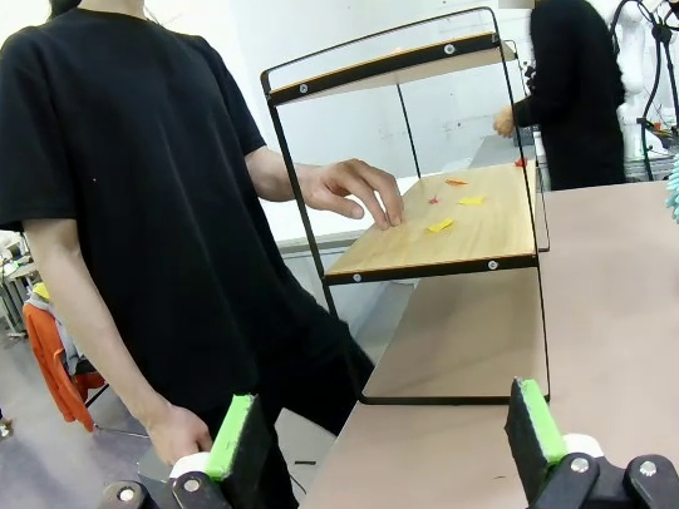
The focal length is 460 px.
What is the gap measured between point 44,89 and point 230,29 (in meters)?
1.633

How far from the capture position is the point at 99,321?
18.79 inches

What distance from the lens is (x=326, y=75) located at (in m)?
0.383

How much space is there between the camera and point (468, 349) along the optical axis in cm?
53.1

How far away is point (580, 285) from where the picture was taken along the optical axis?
587 mm

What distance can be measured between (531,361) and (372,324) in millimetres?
1994

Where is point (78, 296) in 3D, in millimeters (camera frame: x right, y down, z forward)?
(-303, 47, 466)

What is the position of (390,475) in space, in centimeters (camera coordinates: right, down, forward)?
(4.5, 19.8, 37.3)

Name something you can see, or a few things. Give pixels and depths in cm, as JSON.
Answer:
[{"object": "shelf", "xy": [451, 237], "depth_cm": 43.9}]

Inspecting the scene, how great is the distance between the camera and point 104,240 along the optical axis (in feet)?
1.658

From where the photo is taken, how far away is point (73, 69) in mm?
457

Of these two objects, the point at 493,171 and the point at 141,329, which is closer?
the point at 141,329

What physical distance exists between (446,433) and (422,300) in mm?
301

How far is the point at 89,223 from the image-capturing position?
495mm

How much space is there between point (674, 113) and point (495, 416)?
282.8 centimetres

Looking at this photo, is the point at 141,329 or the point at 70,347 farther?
the point at 70,347

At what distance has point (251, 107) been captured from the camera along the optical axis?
198.0cm

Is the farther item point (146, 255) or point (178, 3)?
point (178, 3)
